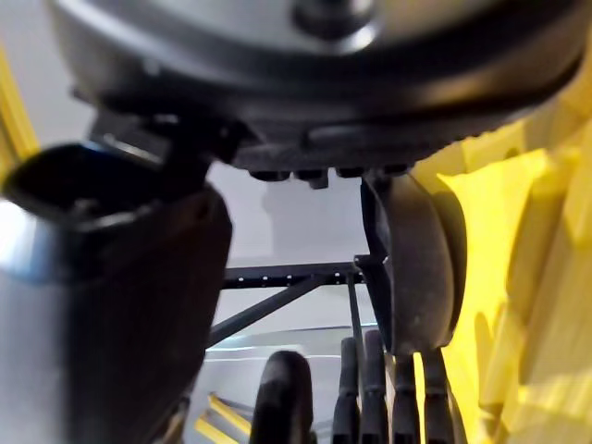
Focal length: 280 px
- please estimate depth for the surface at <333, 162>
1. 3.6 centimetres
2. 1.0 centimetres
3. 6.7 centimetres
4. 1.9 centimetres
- 3
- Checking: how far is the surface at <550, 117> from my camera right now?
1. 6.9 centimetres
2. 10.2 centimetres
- 2
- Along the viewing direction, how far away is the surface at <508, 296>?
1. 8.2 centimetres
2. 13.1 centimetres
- 2
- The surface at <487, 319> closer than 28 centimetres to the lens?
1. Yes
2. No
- 1
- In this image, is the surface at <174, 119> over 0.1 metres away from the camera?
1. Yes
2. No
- 2
